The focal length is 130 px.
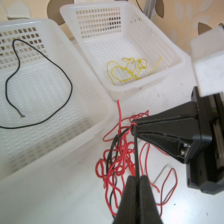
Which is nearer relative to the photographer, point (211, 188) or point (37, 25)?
point (211, 188)

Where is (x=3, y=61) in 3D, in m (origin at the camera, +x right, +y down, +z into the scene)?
(-0.277, -0.123, 0.397)

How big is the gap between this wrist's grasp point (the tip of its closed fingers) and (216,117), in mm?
97

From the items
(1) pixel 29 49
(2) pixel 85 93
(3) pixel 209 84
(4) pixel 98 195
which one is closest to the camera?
(3) pixel 209 84

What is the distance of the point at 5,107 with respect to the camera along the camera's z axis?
36.5cm

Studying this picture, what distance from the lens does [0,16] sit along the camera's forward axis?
410 mm

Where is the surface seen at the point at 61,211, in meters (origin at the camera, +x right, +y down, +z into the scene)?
(-0.091, 0.178, 0.265)

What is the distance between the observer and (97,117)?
31.7 centimetres

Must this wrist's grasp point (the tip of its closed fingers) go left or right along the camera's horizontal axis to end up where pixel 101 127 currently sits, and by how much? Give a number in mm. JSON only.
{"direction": "left", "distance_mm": 35}

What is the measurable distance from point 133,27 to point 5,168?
0.54m

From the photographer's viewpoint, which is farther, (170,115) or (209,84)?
(170,115)

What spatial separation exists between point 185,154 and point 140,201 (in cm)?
9.2

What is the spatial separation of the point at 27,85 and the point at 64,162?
227mm

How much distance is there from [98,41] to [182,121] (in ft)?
1.59

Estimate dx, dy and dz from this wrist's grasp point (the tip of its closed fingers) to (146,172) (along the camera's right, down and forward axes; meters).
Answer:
(0.065, 0.085, 0.195)

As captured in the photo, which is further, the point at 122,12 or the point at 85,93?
the point at 122,12

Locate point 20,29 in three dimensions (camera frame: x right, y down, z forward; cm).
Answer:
(-22.3, -19.5, 37.2)

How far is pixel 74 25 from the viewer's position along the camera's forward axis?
451mm

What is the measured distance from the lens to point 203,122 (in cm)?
10.5

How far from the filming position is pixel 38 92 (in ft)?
1.27

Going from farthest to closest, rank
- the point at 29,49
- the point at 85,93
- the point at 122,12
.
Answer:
the point at 122,12 → the point at 29,49 → the point at 85,93

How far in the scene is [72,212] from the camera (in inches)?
10.36

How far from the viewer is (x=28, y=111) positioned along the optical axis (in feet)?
1.18

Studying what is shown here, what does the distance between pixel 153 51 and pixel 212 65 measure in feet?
1.37

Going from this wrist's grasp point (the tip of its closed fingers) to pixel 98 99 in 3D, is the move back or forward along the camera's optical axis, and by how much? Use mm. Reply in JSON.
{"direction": "forward", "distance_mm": 193}

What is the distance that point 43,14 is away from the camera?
0.45 meters

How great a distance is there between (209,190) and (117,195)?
0.21 meters
